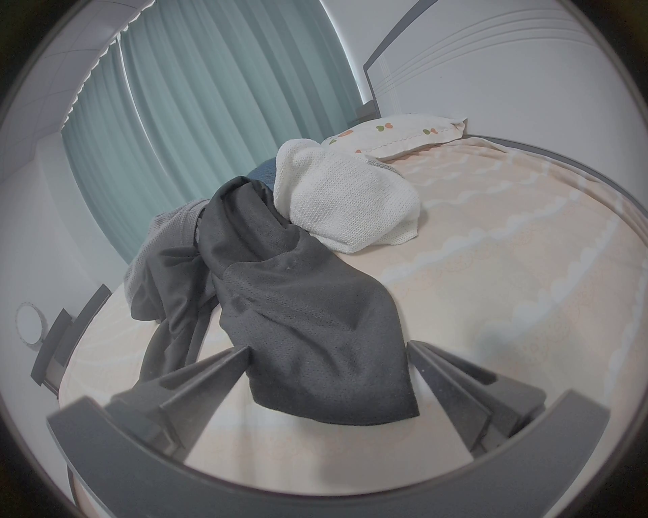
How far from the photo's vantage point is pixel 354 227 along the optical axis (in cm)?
15.0

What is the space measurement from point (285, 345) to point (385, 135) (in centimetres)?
51.0

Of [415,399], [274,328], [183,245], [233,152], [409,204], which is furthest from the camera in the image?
[233,152]

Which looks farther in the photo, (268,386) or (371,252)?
(371,252)

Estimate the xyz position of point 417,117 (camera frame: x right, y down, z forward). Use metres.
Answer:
(0.273, -0.410, 0.381)

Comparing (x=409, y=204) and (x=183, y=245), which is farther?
(x=183, y=245)

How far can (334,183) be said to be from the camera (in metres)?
0.146

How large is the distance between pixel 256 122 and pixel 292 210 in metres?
1.351

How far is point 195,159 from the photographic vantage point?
3.640 feet

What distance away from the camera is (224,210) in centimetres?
14.5

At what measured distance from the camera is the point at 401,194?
149 millimetres

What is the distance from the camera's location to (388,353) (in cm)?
8.1

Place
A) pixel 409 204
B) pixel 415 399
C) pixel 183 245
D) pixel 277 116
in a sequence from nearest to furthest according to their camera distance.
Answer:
pixel 415 399
pixel 409 204
pixel 183 245
pixel 277 116

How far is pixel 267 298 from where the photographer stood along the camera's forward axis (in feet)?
0.381

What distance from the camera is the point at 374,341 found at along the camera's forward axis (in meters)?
0.088

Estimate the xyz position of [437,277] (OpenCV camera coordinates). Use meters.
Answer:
(0.083, 0.013, 0.112)

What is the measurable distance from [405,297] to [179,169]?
1824mm

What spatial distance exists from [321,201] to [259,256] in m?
0.073

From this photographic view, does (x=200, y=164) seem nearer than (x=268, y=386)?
No

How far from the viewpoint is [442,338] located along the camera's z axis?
0.266 feet

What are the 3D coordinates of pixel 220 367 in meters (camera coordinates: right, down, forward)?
(-0.047, 0.049, 0.064)

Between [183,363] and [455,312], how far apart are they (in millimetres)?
223

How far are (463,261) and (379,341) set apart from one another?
0.091 meters
